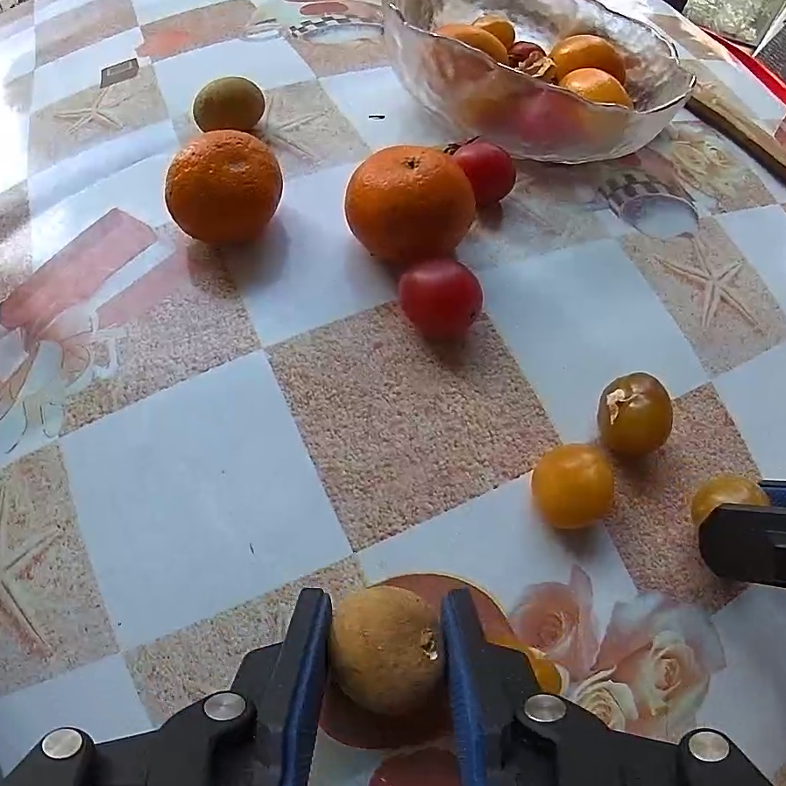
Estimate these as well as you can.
Getting the brownish round fruit at (636, 407) to the red tomato at (442, 295) means moving it which way on screen, right or left?
=> Left.
Horizontal direction for moving the brown fruit at (383, 643) to the brownish round fruit at (636, 407)? (left/right)
=> Right.
In this photo, which way must the brownish round fruit at (636, 407) travel vertically to reach the brown fruit at (383, 643): up or down?
=> Down.
To reach the brown fruit at (383, 643) in this image, which way should the red tomato at (442, 295) go vertically?
=> Down.
if the fingers only open to 4 cm, is the red tomato at (442, 295) too wide for them?
=> Nope.
